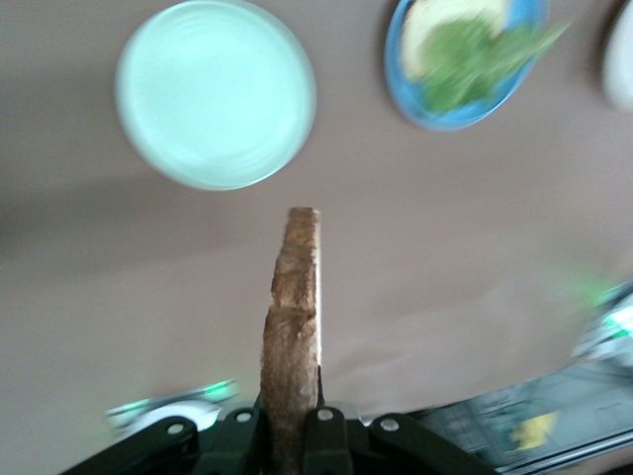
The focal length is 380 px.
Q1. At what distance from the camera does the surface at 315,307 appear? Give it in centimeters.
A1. 14.4

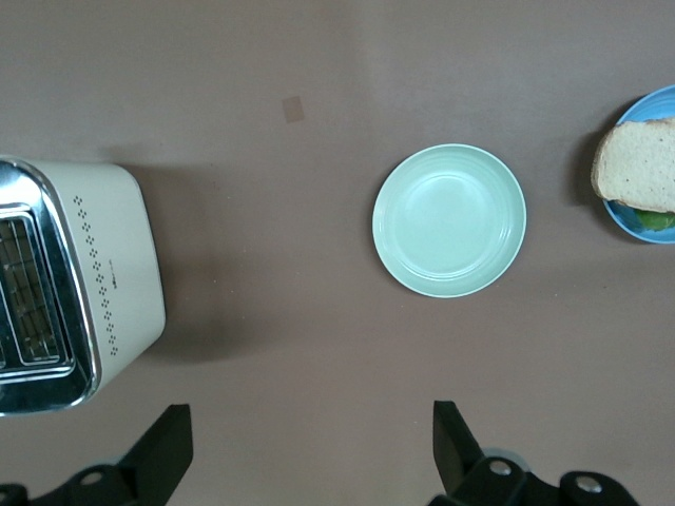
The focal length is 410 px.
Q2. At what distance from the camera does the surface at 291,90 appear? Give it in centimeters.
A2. 51.5

